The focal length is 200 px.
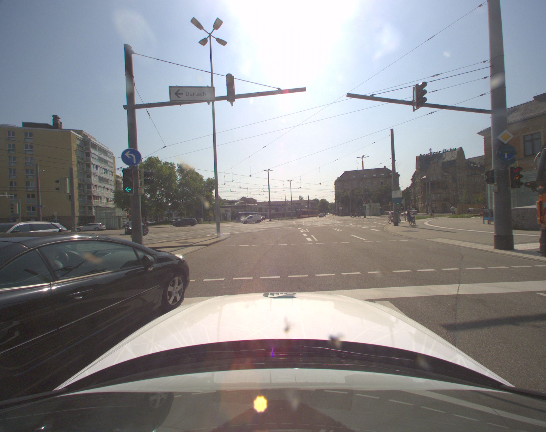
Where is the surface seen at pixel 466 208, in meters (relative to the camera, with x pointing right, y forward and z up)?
(32.34, 34.85, 1.06)

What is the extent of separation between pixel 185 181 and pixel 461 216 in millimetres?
65292

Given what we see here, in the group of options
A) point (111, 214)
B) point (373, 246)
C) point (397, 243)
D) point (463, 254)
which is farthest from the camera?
point (111, 214)

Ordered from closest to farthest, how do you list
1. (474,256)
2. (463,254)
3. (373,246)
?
1. (474,256)
2. (463,254)
3. (373,246)

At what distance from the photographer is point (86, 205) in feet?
170

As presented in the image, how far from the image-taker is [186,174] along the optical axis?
219 ft

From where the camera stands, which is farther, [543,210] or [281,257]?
[281,257]

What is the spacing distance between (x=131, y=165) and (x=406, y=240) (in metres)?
13.2

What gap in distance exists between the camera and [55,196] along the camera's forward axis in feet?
152

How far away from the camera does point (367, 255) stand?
7568 mm

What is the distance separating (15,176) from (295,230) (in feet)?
212

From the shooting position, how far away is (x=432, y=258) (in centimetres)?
687

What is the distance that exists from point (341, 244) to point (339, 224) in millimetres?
17483

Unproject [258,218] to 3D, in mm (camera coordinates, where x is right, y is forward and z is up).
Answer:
(-3981, 43790, -737)

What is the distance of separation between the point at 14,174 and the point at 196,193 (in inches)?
1502

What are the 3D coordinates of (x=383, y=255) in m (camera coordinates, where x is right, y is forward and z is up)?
(3.86, 7.37, -1.47)

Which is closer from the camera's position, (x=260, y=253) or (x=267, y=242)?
(x=260, y=253)

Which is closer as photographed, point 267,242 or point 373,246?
point 373,246

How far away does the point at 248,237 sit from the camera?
49.5 ft

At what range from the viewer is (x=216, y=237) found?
14.0 meters

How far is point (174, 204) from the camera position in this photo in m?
63.0

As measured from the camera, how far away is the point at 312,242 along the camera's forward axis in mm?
11653

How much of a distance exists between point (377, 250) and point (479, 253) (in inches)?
133
